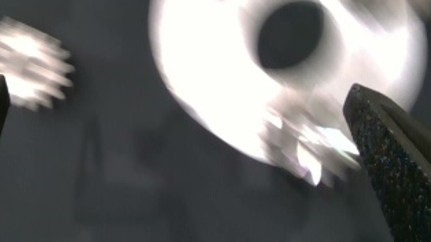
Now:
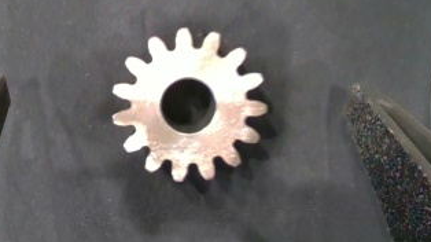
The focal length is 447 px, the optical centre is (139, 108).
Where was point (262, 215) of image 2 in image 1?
[89, 131]
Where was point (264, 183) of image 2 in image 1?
[87, 112]
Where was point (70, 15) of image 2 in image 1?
out of view
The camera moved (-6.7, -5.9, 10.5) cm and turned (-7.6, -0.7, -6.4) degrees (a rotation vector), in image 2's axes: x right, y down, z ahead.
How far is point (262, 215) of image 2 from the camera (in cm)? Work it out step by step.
In image 1: (89, 131)
Lens distortion: small
With the camera's turn undone = (89, 131) rotated by (7.6, 0.7, 6.4) degrees = (95, 66)
Disparity in x = 95 - 262 = -167 px
Pixels from centre = 95 - 139 = -44 px
Depth = (focal length * move right - pixels from centre * move ahead) / disparity = (447 * (-6.7) - (-44) * 10.5) / (-167) = (-2994.9 - (-462)) / (-167) = -2532.9 / (-167) = 15.2 cm
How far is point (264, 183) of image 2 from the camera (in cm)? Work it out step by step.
In image 1: (87, 112)
Lens distortion: small
With the camera's turn undone = (87, 112) rotated by (7.6, 0.7, 6.4) degrees = (95, 47)
Disparity in x = 95 - 264 = -169 px
Pixels from centre = 95 - 139 = -44 px
Depth = (focal length * move right - pixels from centre * move ahead) / disparity = (447 * (-6.7) - (-44) * 10.5) / (-169) = (-2994.9 - (-462)) / (-169) = -2532.9 / (-169) = 15.0 cm
